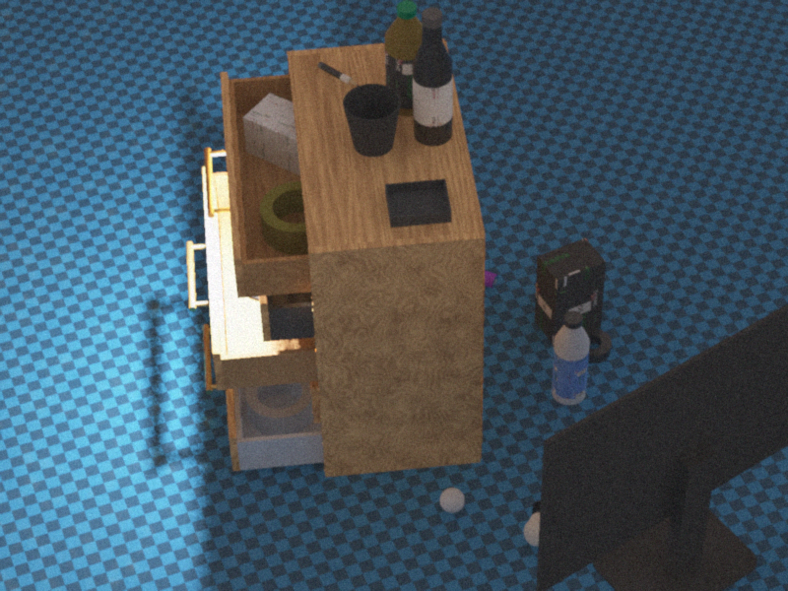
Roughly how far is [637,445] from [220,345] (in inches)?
26.76

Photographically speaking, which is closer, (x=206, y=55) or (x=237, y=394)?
(x=237, y=394)

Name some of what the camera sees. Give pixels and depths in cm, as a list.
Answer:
- bottle (432, 84): 290.5 cm

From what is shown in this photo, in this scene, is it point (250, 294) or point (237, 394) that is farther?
point (237, 394)

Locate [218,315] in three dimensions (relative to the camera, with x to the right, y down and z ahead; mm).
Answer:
(-275, 32, 3049)

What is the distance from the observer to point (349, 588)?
3.040 metres

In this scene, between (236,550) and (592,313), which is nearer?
(236,550)

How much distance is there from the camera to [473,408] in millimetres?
3114

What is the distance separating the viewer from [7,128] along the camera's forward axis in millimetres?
3835

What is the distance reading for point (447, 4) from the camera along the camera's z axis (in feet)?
13.403

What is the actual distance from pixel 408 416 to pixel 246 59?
1139 mm

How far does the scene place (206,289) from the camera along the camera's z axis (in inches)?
138.17

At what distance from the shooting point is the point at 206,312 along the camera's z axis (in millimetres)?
3468

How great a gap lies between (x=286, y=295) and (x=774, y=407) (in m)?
0.771

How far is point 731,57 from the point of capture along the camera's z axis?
3941 mm

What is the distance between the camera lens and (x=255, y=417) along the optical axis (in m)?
3.228

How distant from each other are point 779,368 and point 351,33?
1477mm

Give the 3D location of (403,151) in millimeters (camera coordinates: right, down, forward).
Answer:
(14, -221, 2986)
